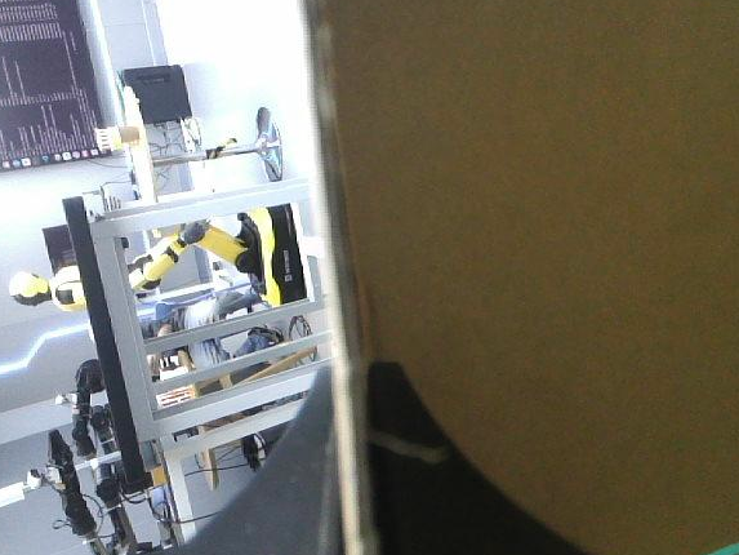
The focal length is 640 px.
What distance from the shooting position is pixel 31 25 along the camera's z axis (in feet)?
15.79

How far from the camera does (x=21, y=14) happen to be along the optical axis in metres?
4.77

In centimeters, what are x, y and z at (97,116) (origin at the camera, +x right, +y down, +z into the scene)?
(-220.9, -130.7, 510.6)

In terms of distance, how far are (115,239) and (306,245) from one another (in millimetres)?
1328

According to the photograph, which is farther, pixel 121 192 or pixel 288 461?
pixel 121 192

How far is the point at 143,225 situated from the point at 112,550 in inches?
38.92

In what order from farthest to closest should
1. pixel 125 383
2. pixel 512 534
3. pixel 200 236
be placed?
pixel 200 236 > pixel 125 383 > pixel 512 534

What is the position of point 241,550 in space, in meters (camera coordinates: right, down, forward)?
(-0.013, 0.027, 0.065)

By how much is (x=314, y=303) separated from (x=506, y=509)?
2954mm

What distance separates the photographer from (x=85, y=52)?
499.2cm

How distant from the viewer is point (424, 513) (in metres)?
0.07

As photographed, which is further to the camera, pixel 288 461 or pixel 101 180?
pixel 101 180

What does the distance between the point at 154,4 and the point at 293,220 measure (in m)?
3.04

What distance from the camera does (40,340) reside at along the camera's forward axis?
5210mm

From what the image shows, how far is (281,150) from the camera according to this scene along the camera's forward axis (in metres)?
3.39

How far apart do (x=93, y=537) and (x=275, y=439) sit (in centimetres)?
66.6

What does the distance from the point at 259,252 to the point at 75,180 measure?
251.8cm

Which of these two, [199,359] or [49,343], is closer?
[199,359]

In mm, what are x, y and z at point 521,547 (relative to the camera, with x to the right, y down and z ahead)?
(15, 26, 65)

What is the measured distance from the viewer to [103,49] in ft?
16.16

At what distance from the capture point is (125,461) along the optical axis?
1721 mm

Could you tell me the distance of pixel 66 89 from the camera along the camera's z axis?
16.407 ft

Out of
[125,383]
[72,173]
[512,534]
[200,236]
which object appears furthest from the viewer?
[72,173]
